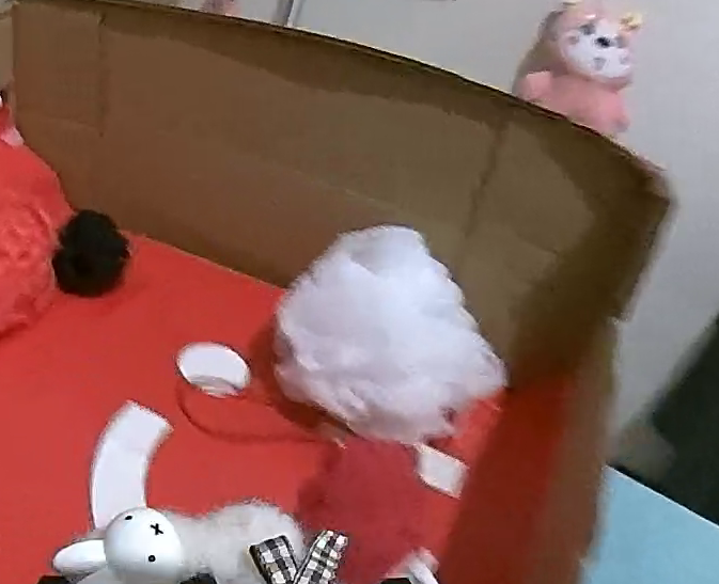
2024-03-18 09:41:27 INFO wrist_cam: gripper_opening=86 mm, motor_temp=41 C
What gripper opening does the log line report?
86 mm
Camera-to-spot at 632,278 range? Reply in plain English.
The depth is 25.9 cm.
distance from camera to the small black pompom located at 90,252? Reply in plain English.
Roughly 30.5 cm.
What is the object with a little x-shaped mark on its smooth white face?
It is a small bunny figure with a fluffy body.
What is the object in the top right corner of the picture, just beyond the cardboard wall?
It is a pink plush toy with a white face.
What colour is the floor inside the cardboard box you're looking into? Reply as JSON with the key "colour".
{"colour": "red"}
